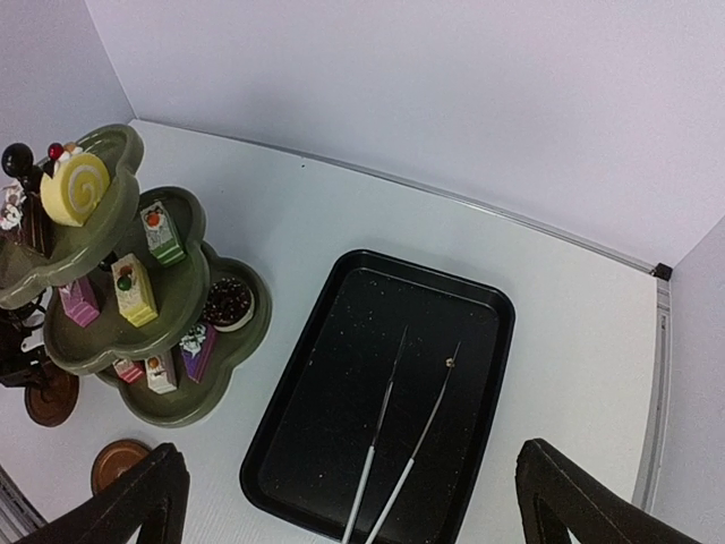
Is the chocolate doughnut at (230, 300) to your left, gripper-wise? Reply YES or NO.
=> YES
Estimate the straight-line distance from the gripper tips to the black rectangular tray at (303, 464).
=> 347 millimeters
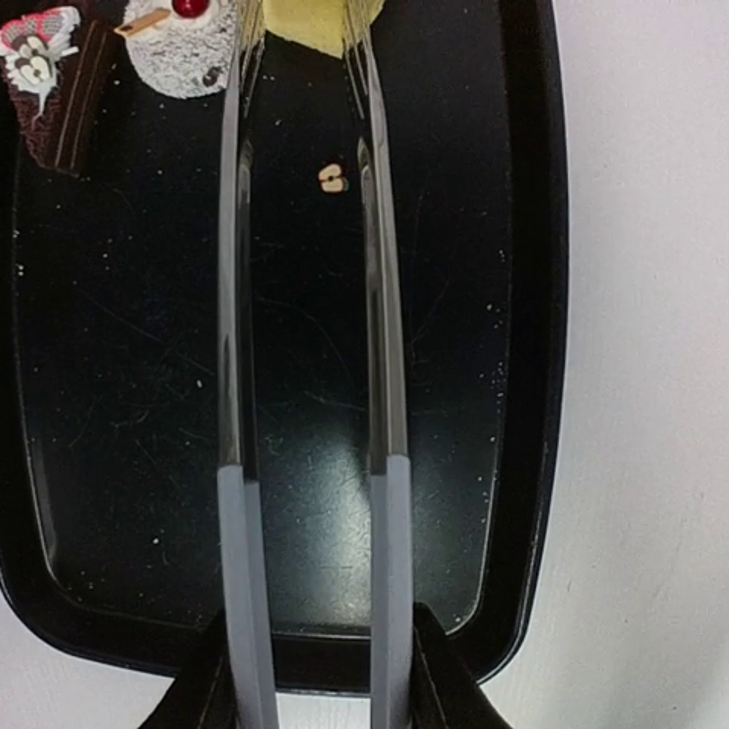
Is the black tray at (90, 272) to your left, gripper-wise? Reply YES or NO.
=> YES
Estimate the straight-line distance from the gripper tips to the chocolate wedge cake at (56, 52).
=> 210 millimeters
